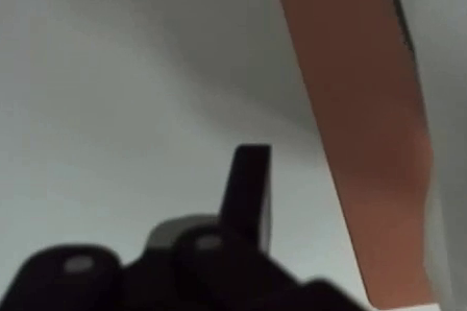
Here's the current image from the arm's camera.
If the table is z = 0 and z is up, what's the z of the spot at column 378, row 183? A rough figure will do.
125 millimeters
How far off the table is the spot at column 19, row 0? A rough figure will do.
0 millimeters
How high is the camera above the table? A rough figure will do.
355 millimeters
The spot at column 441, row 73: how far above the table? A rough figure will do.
206 millimeters
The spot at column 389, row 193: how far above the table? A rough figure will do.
125 millimeters
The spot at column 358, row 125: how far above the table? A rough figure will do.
125 millimeters
